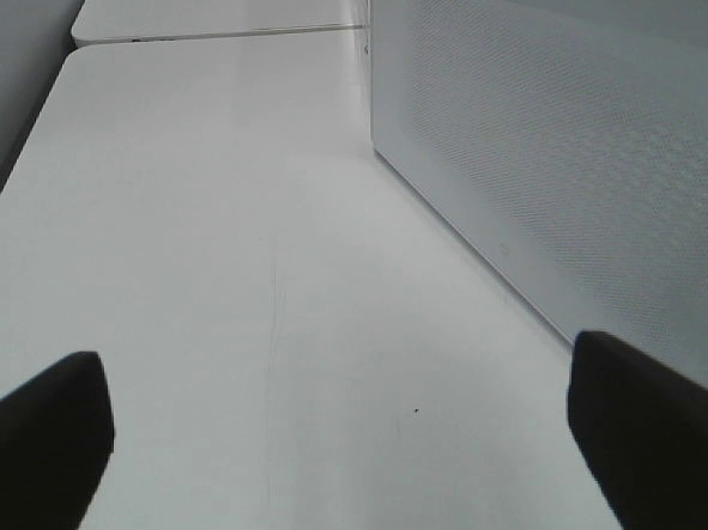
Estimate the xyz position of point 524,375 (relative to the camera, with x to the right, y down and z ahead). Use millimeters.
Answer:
(113, 73, 401)

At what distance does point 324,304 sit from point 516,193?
0.524 feet

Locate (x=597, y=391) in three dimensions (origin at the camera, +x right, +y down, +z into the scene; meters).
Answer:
(0.045, 0.023, 0.112)

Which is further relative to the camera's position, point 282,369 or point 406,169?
point 406,169

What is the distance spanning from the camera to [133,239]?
492 millimetres

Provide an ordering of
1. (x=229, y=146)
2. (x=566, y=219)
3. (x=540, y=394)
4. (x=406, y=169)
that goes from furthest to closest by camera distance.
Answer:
1. (x=229, y=146)
2. (x=406, y=169)
3. (x=540, y=394)
4. (x=566, y=219)

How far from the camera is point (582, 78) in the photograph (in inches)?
11.89

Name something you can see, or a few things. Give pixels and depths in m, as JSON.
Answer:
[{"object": "perforated microwave panel", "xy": [561, 158], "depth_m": 0.340}]

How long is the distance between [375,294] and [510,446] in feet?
0.464

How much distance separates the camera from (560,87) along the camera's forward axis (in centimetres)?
31.8

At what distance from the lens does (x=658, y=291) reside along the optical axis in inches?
12.59

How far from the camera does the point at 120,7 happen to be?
75.1 cm

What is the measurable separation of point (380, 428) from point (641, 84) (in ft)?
0.801

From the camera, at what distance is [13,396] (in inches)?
3.86

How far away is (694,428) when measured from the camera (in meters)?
0.086

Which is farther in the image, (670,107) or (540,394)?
(540,394)

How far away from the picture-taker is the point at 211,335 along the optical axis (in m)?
0.429

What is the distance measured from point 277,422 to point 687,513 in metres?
0.319
